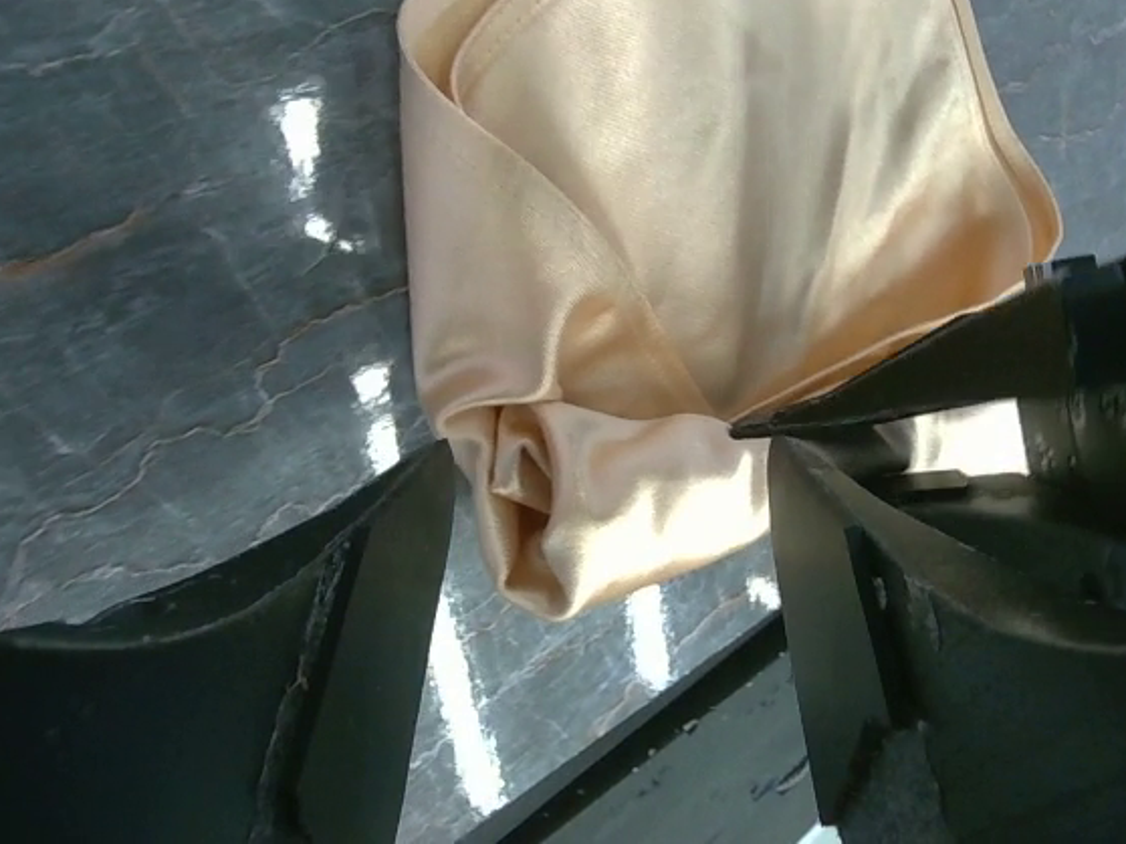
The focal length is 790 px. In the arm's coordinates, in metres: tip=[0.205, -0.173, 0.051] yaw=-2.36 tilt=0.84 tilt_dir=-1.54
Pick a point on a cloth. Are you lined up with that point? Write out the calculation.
Cloth: at (717, 162)
Spot straight below the gripper: (517, 411)
Gap right in the image ≈ 0.071 m
Gap up in the image ≈ 0.050 m
Image right, in the arm's axes = (cos(yaw), sin(yaw)) = (cos(-2.36), sin(-2.36)) = (-0.710, -0.704)
Image up, in the arm's axes = (-sin(yaw), cos(yaw)) = (0.704, -0.710)
Move = gap right × image right + gap up × image up = 0.071 × (-0.710, -0.704) + 0.050 × (0.704, -0.710) = (-0.015, -0.085) m
New position = tip + move = (0.205, -0.173) + (-0.015, -0.085) = (0.190, -0.258) m
Distance to move = √((-0.015)² + (-0.085)²) = 0.086 m
Lined up (within 0.02 m)? 0.086 ≥ 0.02, so no
